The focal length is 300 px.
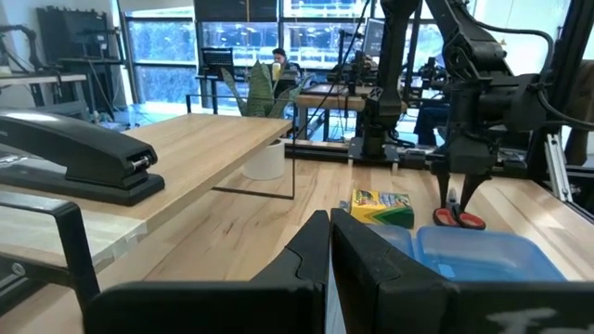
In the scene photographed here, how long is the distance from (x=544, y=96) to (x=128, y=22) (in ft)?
15.587

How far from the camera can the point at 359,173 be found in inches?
27.40

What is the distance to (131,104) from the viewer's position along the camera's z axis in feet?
13.490

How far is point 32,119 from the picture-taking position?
0.221 m

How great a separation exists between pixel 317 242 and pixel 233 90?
582mm

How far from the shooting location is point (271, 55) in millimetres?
3536

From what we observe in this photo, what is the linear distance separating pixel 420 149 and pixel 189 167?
654 millimetres

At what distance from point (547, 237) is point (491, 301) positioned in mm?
560

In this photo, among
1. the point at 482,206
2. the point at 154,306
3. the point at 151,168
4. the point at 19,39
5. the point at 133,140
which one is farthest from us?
the point at 19,39

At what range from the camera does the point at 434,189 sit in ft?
2.018

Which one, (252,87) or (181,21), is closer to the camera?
(252,87)

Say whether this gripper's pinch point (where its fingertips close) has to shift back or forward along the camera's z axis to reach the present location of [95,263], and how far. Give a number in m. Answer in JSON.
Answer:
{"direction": "forward", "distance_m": 0.049}

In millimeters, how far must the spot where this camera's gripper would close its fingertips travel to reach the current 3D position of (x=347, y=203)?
436

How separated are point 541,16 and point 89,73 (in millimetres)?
4828

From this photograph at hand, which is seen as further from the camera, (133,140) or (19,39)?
(19,39)

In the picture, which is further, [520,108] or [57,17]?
[57,17]

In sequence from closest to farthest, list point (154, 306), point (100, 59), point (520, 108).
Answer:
point (154, 306), point (520, 108), point (100, 59)

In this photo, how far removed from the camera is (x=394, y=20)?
0.623 meters

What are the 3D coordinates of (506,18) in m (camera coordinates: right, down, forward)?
(2.221, -1.637, 3.201)

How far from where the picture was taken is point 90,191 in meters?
0.208

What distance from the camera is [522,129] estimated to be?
1.286 feet

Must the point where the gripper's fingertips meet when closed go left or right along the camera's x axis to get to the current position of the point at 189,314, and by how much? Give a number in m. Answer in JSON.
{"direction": "left", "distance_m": 0.023}

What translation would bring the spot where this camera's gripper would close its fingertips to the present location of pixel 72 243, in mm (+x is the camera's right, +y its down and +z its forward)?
(-120, 17, 35)

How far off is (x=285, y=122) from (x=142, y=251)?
0.926ft

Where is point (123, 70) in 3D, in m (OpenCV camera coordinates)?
(-2.371, -1.336, 4.016)

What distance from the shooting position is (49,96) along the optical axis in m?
2.919

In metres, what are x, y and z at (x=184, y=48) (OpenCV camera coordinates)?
(-1.511, -1.587, 3.905)
